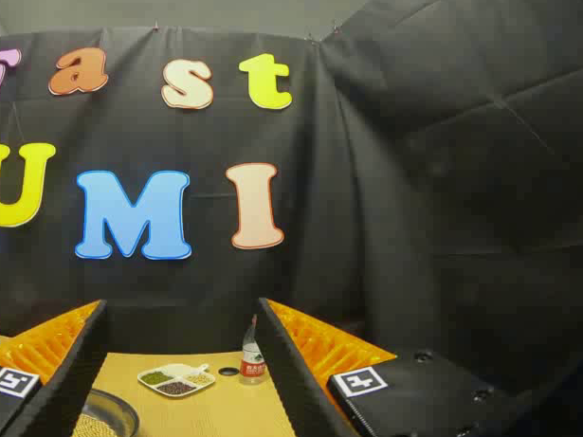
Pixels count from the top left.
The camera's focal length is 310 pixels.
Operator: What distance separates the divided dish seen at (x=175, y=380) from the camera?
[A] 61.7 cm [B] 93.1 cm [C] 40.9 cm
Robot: [A] 61.7 cm
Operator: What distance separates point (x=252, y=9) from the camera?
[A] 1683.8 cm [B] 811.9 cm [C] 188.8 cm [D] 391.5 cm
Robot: [C] 188.8 cm
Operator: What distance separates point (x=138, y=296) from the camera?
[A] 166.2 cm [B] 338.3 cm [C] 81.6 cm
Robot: [C] 81.6 cm
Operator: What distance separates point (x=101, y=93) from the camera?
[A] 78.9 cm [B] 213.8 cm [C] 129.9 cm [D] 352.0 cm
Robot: [A] 78.9 cm
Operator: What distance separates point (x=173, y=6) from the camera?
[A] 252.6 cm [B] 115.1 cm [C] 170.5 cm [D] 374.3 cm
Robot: [C] 170.5 cm
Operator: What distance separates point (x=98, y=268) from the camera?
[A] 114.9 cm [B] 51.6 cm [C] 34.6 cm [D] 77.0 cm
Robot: [D] 77.0 cm
